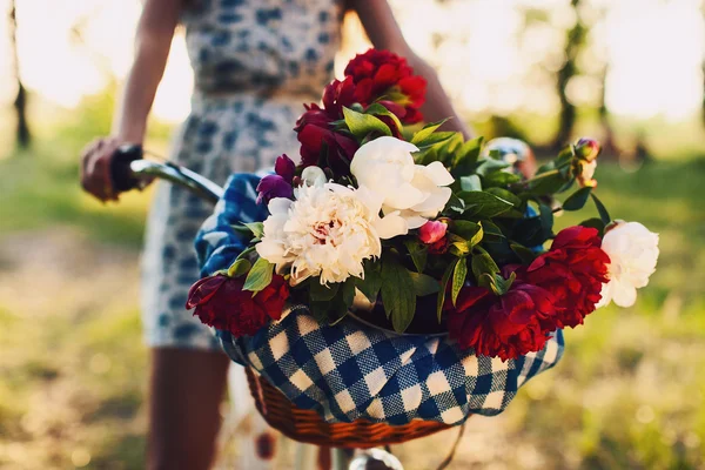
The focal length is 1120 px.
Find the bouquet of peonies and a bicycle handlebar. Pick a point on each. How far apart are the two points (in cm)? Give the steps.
Bouquet of peonies: pixel (423, 229), depth ≈ 99.1 cm
Bicycle handlebar: pixel (165, 170), depth ≈ 127.0 cm
Gap across the image ≈ 28.5 cm
Depth gap = 127.0 - 99.1 = 27.9 cm
Total distance = √(gap across the image² + depth gap²) = √(28.5² + 27.9²) = 39.9 cm
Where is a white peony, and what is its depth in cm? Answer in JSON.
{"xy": [323, 233], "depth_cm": 96.2}
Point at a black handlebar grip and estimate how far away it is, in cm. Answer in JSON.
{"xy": [123, 168], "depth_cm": 135.4}
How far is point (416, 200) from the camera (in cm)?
98.3
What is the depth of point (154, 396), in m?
1.606
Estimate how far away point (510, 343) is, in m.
0.997
